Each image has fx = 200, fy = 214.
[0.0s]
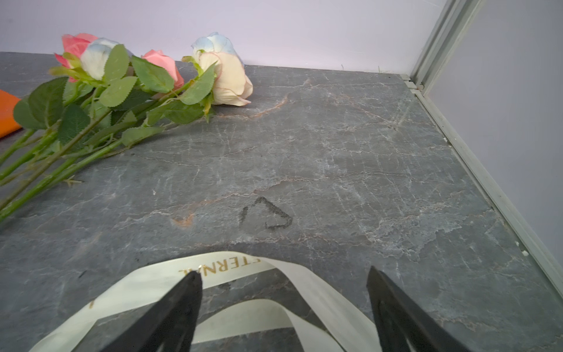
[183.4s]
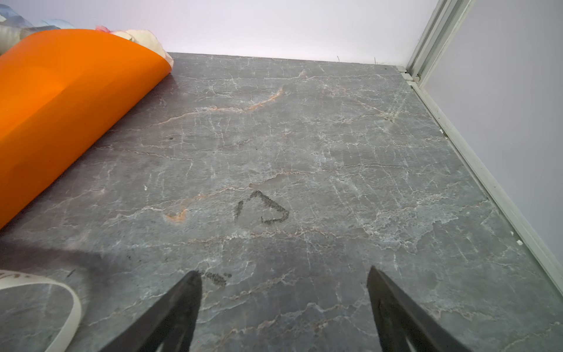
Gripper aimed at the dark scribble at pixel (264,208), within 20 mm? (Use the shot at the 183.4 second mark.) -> no
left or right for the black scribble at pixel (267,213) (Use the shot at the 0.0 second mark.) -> left
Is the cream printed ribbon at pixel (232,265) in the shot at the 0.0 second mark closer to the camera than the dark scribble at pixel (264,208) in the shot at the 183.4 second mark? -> yes
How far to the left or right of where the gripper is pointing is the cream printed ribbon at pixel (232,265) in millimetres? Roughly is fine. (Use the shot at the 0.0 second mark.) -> left 40 mm
